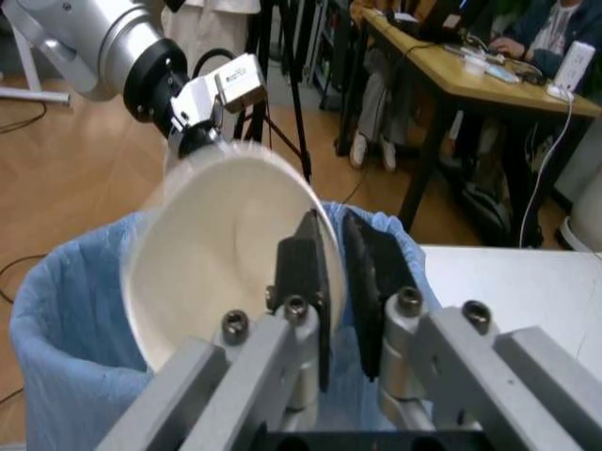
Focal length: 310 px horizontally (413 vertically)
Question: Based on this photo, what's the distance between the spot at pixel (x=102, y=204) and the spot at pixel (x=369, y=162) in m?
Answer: 1.68

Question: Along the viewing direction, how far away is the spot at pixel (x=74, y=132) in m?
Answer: 1.79

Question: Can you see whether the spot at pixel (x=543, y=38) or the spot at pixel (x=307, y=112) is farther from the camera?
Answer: spot at pixel (x=307, y=112)

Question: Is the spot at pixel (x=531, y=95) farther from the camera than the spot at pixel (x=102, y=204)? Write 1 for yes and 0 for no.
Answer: 0

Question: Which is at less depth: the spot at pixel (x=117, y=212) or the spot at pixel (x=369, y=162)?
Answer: spot at pixel (x=117, y=212)

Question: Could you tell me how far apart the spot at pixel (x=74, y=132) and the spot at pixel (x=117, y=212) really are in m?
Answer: 0.67

